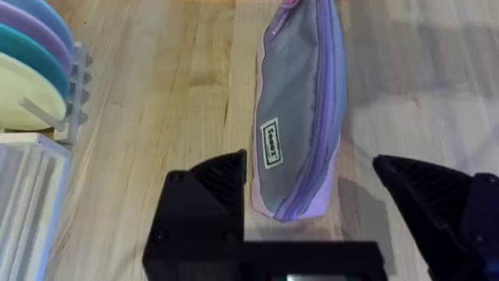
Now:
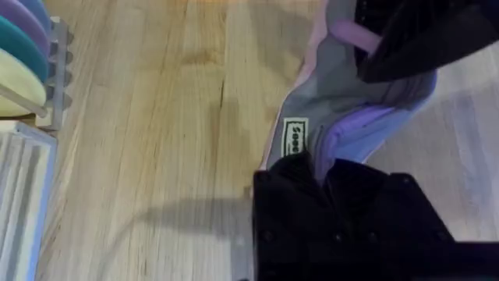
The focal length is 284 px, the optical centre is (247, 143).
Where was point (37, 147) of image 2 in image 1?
[54, 159]
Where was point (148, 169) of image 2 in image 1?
[155, 182]
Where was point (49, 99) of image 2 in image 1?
[67, 115]
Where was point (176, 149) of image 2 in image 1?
[182, 163]
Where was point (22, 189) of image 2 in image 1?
[37, 197]
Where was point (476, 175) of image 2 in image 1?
hidden
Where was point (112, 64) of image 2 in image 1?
[126, 85]
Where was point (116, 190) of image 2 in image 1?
[124, 200]
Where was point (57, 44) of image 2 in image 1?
[77, 66]
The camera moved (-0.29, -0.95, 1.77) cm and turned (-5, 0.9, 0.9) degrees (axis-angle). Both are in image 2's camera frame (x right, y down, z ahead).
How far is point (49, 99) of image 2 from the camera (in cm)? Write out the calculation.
Same point in image 1: (67, 115)
Lens distortion: small
Corrected for the turn = (67, 115) rotated by (5, -0.9, -0.9) degrees = (58, 92)
Parallax in x = 58 - 49 = 9 px, too small to triangulate
Depth ≈ 27.7 cm
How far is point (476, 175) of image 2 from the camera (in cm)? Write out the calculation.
Same point in image 1: hidden, so can't triangulate
Depth ≈ 26.2 cm
